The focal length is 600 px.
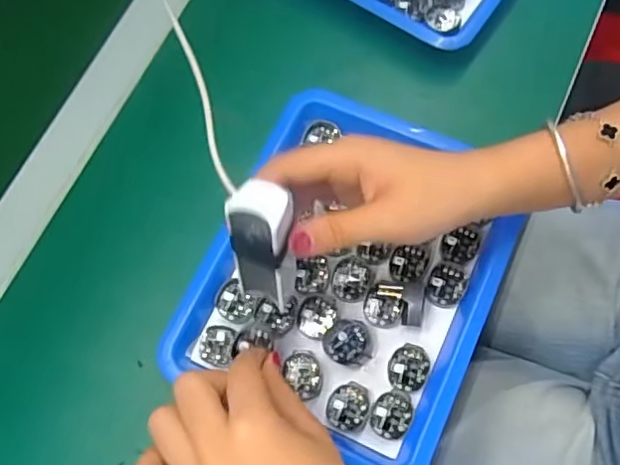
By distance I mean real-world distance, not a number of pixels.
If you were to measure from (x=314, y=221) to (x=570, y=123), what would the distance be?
160 millimetres

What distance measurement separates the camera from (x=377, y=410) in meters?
0.360

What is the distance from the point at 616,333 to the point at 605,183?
0.672ft

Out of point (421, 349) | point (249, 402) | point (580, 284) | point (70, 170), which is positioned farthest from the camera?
point (580, 284)

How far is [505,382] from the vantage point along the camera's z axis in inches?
19.91

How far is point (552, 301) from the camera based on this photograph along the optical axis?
0.501m

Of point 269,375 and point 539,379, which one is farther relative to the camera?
point 539,379

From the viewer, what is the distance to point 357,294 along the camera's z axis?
1.263ft

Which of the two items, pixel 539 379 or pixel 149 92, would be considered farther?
pixel 539 379

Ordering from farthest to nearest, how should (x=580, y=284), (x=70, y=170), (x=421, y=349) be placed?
(x=580, y=284)
(x=70, y=170)
(x=421, y=349)

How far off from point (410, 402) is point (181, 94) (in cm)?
27.2

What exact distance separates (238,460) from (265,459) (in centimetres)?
1.2

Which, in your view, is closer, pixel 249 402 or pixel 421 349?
pixel 249 402

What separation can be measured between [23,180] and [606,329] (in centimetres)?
46.8

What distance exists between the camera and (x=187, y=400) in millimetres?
290

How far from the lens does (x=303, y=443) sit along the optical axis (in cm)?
27.9

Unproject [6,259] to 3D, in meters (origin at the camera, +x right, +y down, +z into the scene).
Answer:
(-0.210, 0.019, 0.419)

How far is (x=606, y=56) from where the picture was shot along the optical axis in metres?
0.788

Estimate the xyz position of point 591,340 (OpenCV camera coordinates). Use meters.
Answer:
(0.236, 0.090, 0.493)

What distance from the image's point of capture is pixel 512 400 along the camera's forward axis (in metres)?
0.489

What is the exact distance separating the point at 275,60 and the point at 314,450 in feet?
0.955

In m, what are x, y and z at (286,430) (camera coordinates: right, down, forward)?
(-0.011, 0.093, 0.280)

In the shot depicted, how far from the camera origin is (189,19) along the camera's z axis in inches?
18.00
